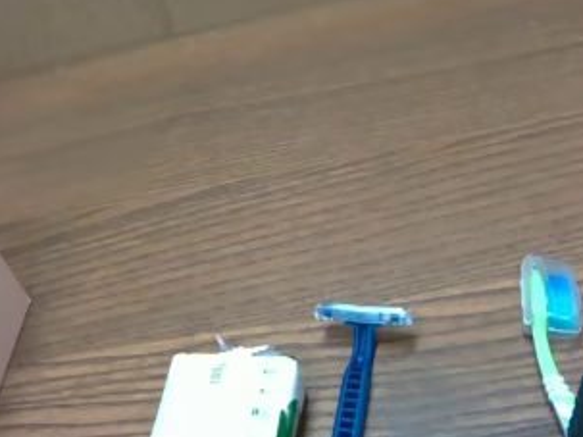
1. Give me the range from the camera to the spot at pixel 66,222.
414 millimetres
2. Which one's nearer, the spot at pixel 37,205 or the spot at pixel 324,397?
The spot at pixel 324,397
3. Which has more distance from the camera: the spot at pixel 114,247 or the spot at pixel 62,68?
The spot at pixel 62,68
